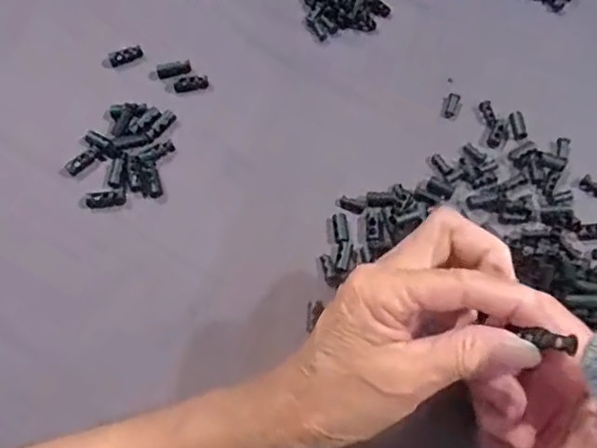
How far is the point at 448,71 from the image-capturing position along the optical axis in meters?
0.42

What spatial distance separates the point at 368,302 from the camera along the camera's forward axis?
0.25 meters

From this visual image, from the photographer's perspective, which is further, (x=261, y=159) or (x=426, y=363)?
(x=261, y=159)

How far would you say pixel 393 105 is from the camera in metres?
0.41

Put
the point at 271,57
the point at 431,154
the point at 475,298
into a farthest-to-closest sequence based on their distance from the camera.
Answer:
the point at 271,57 > the point at 431,154 > the point at 475,298

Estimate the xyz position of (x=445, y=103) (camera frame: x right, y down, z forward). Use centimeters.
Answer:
(10.5, -8.5, 41.1)

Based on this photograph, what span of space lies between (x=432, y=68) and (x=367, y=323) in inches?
9.73

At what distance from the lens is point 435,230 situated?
271 millimetres

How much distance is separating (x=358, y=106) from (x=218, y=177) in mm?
112

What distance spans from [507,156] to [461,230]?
14.5 centimetres

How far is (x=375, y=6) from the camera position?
1.442ft

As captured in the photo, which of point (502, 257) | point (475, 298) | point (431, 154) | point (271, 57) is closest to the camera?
point (475, 298)

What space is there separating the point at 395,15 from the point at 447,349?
29.1 centimetres

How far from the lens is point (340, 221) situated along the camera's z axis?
0.37m

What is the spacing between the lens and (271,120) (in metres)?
0.41

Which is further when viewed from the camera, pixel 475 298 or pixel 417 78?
pixel 417 78

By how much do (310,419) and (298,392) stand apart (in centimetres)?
1.2

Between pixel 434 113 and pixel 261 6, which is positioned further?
pixel 261 6

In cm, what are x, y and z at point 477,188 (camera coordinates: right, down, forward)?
(11.8, -2.4, 38.2)

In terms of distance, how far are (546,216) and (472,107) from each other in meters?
0.09

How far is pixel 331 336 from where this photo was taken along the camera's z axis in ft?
0.82

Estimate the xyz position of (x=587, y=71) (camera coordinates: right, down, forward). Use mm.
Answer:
(217, -115, 436)

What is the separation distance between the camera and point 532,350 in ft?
0.77
